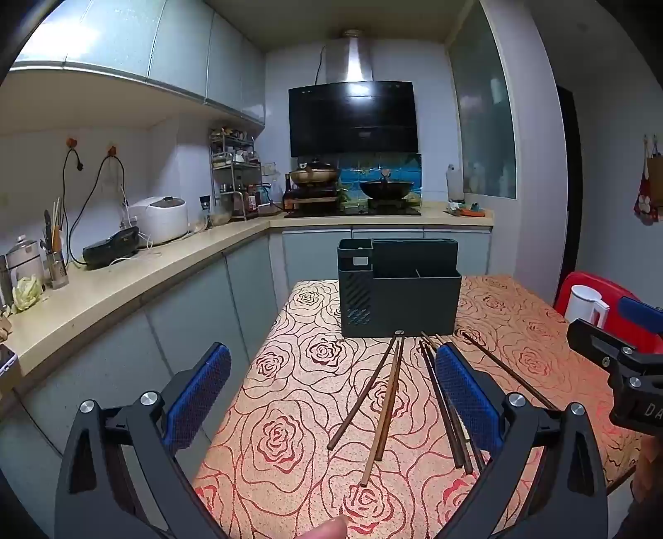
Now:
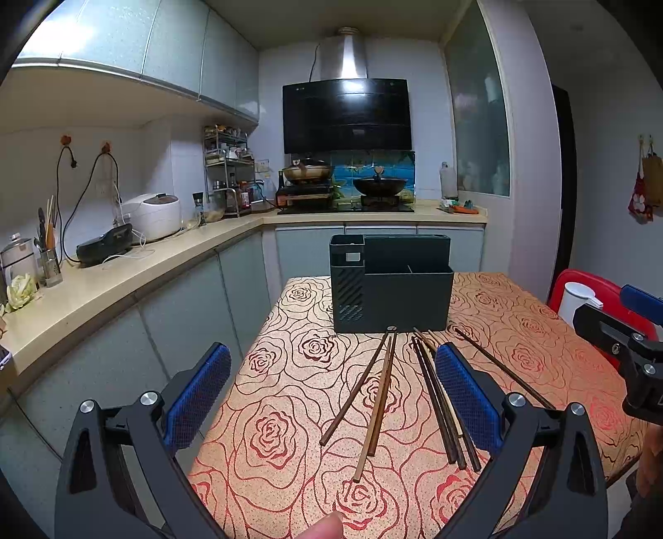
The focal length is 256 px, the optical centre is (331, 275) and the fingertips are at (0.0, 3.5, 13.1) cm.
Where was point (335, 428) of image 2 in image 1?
[343, 432]
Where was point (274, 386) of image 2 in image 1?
[281, 390]
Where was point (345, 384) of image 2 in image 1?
[353, 389]
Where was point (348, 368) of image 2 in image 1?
[356, 373]
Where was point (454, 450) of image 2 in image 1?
[461, 454]
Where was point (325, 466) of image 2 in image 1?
[333, 470]
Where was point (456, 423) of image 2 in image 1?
[463, 427]
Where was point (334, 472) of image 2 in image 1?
[341, 477]
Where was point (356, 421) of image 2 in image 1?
[364, 425]
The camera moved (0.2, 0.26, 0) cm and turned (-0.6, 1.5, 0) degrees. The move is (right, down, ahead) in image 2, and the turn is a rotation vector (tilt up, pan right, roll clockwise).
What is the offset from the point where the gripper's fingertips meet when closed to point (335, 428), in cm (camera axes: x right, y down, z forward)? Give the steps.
In image 1: (343, 432)
Lens distortion: too large to triangulate
Estimated depth ≈ 26.1 cm
Right of the camera ≈ 0.5 cm
Down from the camera ≈ 17.8 cm
Offset = (right, down, depth) - fingertips = (0.5, 17.8, 26.1) - (0.0, 3.5, 13.1) = (0.5, 14.3, 13.0) cm
Would closing now pinch that exact spot? no
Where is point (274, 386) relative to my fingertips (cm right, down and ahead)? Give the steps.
In image 1: (281, 390)
Lens distortion: small
With the camera's turn undone = (281, 390) rotated by (0.6, -1.5, 0) degrees = (274, 387)
Disparity in y = 387 - 386 = 1 px, too small to triangulate
Estimated depth ≈ 33.3 cm
Right of the camera ≈ -8.1 cm
Down from the camera ≈ 15.7 cm
Offset = (right, down, depth) - fingertips = (-8.1, 15.7, 33.3) - (0.0, 3.5, 13.1) = (-8.1, 12.2, 20.2) cm
Would closing now pinch that exact spot? no
